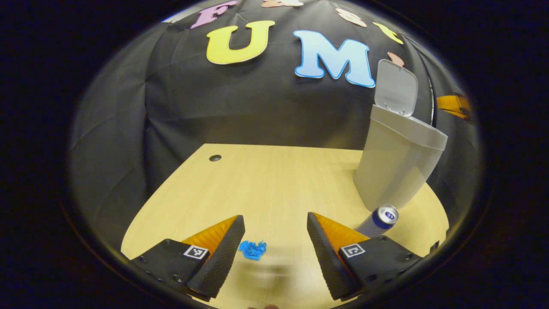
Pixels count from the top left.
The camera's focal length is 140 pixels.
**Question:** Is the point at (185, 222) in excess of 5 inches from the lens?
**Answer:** Yep.

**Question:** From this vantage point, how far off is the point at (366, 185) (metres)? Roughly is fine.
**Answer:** I'd estimate 0.33 metres.

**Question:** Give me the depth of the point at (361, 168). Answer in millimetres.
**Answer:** Looks like 369 millimetres.

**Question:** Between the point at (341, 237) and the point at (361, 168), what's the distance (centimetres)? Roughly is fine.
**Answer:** My estimate is 36 centimetres.

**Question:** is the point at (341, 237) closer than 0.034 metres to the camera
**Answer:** Nope.

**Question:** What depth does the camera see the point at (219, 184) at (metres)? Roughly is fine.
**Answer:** The point at (219, 184) sits about 0.40 metres away.

